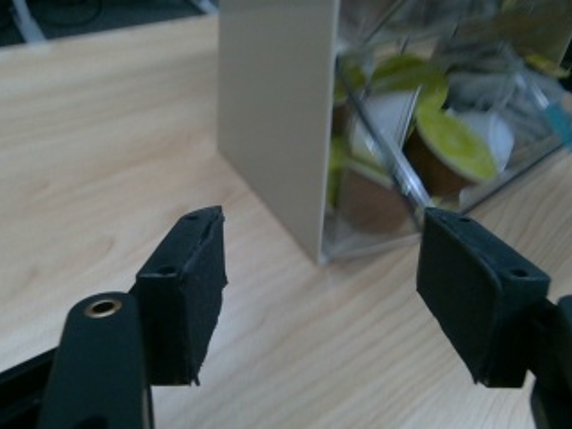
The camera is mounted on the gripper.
<question>Could you estimate how far the foil-topped cups at [456, 149] is from the camera?</question>
<answer>Around 19.7 centimeters.</answer>
<question>point [294, 269] or point [52, 102] nearer to camera</question>
<answer>It's point [294, 269].</answer>
<question>Who is nearer to the camera, point [229, 70] or point [18, 302]?</question>
<answer>Point [18, 302] is closest.</answer>
<question>Which is closer: point [394, 320], point [571, 156]?</question>
<answer>Point [394, 320] is nearer the lens.</answer>
<question>How far away does point [299, 159] sit from the point where this was shot?</question>
<answer>About 21.6 centimeters from the camera.</answer>
